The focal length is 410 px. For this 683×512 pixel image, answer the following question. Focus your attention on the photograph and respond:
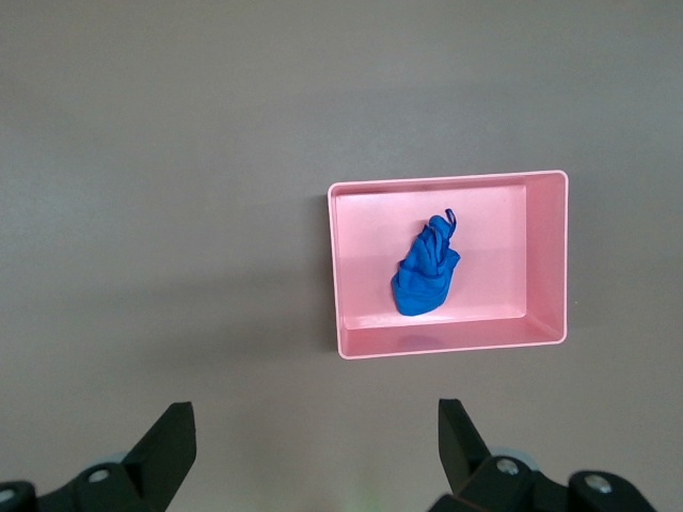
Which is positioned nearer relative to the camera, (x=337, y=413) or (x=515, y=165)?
(x=515, y=165)

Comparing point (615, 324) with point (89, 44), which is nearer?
point (89, 44)

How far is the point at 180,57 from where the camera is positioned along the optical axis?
1.977ft

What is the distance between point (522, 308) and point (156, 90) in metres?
0.660

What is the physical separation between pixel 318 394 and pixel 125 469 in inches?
23.30

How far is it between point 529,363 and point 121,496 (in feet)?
2.279

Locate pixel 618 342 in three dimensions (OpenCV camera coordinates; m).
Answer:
(0.453, 0.141, 0.676)

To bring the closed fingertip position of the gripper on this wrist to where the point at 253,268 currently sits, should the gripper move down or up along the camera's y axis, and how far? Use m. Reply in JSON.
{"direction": "up", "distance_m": 0.043}

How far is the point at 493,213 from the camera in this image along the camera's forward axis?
2.112ft

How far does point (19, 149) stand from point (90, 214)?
0.138 metres

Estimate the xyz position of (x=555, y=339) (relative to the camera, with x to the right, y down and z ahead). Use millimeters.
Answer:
(295, 115, 572)

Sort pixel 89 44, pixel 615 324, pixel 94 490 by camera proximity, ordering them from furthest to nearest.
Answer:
pixel 615 324 > pixel 89 44 > pixel 94 490

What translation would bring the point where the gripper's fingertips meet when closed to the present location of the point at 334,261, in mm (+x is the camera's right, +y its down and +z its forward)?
(-2, -54, 401)

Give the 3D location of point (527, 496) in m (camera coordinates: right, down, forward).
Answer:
(0.043, 0.056, 0.096)

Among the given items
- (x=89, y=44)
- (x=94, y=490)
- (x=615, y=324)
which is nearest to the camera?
(x=94, y=490)

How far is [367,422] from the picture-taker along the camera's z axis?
0.686m

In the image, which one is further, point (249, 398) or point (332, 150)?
point (249, 398)

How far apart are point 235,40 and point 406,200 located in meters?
0.346

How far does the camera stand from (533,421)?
0.692 metres

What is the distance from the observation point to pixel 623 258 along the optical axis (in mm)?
656

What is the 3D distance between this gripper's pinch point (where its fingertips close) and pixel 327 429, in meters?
0.570

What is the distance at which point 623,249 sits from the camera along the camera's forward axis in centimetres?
65.4

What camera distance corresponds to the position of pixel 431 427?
0.690 metres

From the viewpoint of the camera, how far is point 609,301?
2.184ft

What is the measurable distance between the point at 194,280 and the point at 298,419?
285mm

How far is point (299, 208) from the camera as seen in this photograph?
2.088ft

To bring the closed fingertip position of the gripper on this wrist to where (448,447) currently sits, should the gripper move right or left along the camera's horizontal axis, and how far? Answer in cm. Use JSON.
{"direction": "right", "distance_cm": 4.5}
